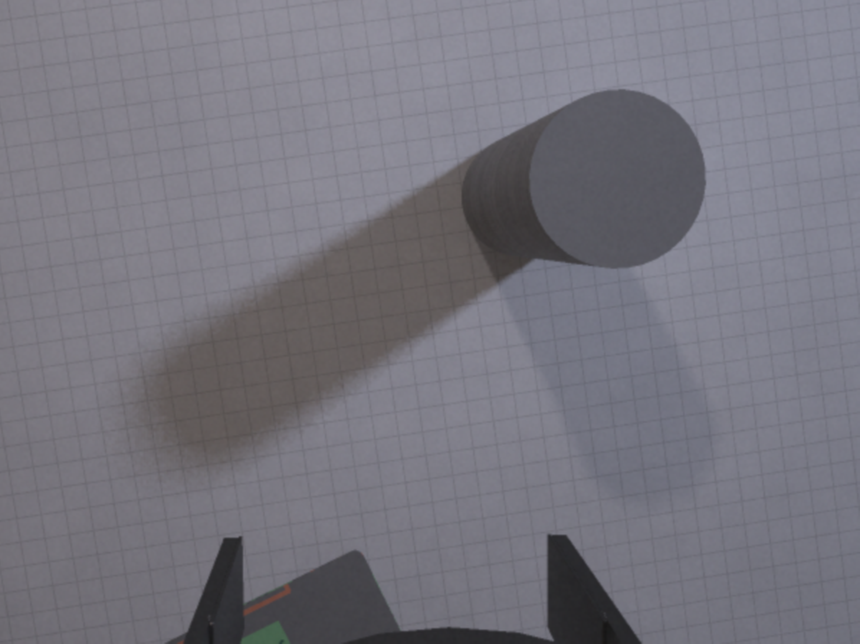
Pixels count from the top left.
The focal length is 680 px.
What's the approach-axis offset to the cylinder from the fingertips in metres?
0.008 metres
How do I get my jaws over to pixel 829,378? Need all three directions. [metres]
right: 0.161 metres, up: 0.027 metres, forward: 0.089 metres
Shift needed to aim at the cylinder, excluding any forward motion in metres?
right: 0.046 metres, up: 0.092 metres
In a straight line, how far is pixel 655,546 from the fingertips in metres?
0.135 metres
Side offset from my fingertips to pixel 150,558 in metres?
left: 0.080 metres
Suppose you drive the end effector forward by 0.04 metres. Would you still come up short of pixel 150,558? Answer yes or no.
yes
